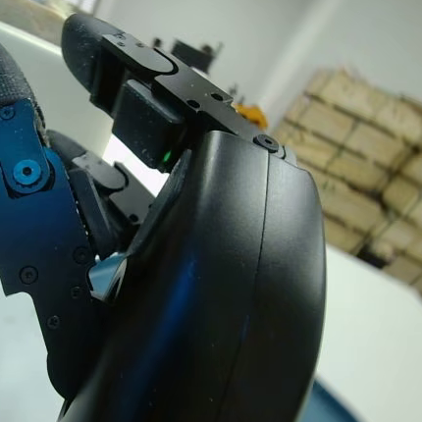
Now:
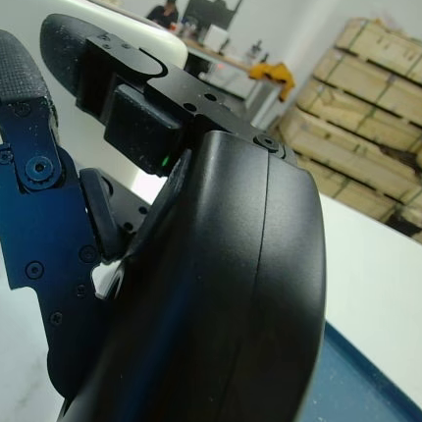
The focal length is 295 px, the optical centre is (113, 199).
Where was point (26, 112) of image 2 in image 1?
moved
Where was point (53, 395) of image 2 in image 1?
out of view
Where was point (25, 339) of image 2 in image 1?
out of view
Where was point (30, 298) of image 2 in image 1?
out of view
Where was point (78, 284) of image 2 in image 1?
on the gripper
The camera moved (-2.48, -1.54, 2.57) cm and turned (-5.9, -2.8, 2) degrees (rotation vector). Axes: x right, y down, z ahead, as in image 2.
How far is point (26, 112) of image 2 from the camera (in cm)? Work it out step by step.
Match in image 1: it moved, so can't triangulate
Depth by eye ≈ 7.7 cm
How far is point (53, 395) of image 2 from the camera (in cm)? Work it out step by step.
Match in image 1: out of view, so can't triangulate
Depth by eye ≈ 15.9 cm
